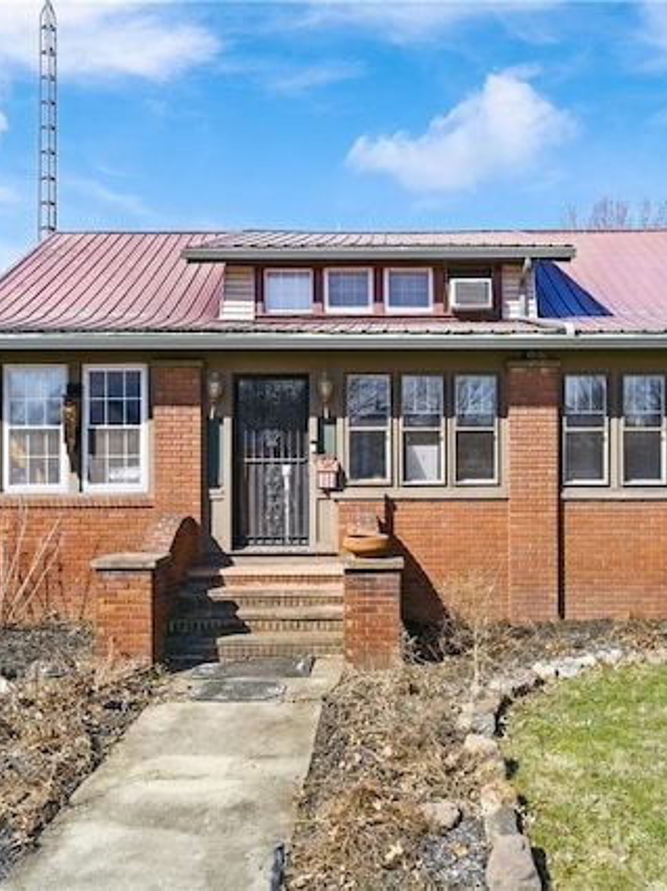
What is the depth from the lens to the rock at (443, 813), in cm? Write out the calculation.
Opposite edges: (419, 811), (462, 811)
Physical span across the view ≈ 23.1 cm
Apparent span = 462 - 419 = 43 px
Focal length ≈ 730 px
Distance from the camera = focal length × physical span / apparent span = 730 × 23.1 / 43 = 392.2 cm
